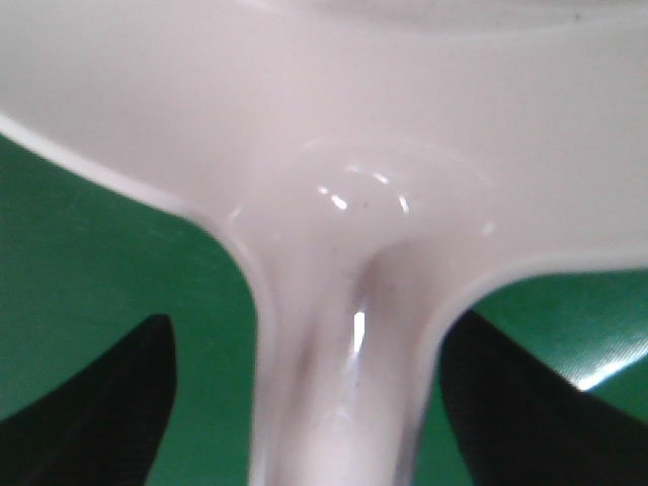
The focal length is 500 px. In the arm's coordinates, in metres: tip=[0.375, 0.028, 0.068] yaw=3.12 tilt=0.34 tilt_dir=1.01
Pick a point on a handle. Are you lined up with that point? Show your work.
Handle: at (340, 385)
Spot straight below the gripper: (309, 344)
Offset right in the picture ≈ 0.008 m
Offset up in the picture ≈ 0.001 m
Picture right, in the arm's axes = (cos(yaw), sin(yaw)) = (cos(3.12), sin(3.12)) = (-1.000, 0.022)
Picture up, in the arm's axes = (-sin(yaw), cos(yaw)) = (-0.022, -1.000)
Move = offset right × picture right + offset up × picture up = 0.008 × (-1.000, 0.022) + 0.001 × (-0.022, -1.000) = (-0.008, -0.001) m
New position = tip + move = (0.375, 0.028) + (-0.008, -0.001) = (0.367, 0.027) m
Length of the move = √((-0.008)² + (-0.001)²) = 0.008 m
Lined up (within 0.02 m)? 0.008 < 0.02, so yes
